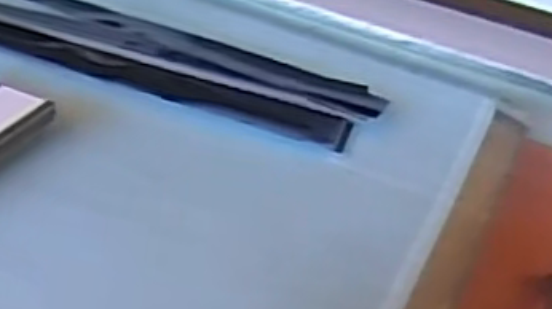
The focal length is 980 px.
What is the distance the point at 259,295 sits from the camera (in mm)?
693

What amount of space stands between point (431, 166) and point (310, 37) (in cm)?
22.1

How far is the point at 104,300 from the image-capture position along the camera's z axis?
677 millimetres

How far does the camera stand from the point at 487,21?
101.4cm

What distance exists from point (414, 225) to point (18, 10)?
44.5 cm

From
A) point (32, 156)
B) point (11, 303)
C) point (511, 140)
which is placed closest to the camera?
point (11, 303)

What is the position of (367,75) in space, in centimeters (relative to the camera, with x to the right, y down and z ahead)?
(8.5, -7.4, 92.5)

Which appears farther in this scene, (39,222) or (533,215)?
(533,215)

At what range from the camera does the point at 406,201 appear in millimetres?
790

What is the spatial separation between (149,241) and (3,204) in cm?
11.1

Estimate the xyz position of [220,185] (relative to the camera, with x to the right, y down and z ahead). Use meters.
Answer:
(-0.043, 0.024, 0.763)

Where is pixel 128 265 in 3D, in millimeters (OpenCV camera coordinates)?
(-105, 79, 698)

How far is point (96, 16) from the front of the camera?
3.152 ft

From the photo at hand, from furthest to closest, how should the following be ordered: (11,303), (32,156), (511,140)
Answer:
(511,140) → (32,156) → (11,303)

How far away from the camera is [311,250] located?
73.0 centimetres

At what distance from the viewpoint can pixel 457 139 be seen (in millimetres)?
869

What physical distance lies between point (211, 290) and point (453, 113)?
12.63 inches

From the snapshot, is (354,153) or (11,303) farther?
(354,153)

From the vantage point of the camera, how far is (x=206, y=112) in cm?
82.3

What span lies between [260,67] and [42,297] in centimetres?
32.2

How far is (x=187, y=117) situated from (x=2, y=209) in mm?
182

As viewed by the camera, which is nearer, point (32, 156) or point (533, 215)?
point (32, 156)

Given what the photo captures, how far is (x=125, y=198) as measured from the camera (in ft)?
2.44
